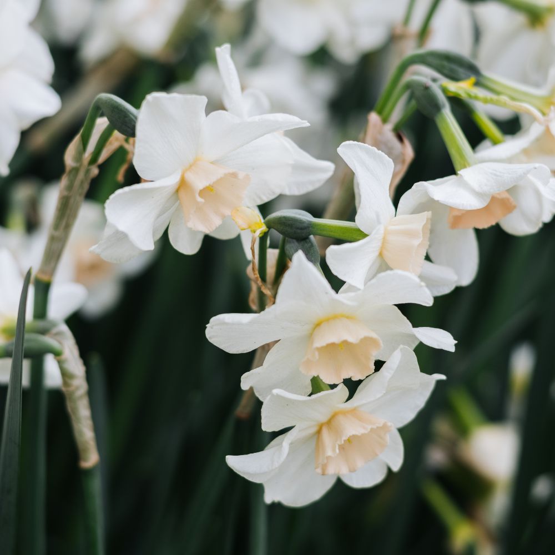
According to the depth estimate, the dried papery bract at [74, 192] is 25.0 cm from the camera.
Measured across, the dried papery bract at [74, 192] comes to 0.7 cm.
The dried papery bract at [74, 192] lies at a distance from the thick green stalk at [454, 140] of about 9.5 cm.
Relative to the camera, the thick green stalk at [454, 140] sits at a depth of 25.1 cm.
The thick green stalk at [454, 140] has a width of 0.5 cm.
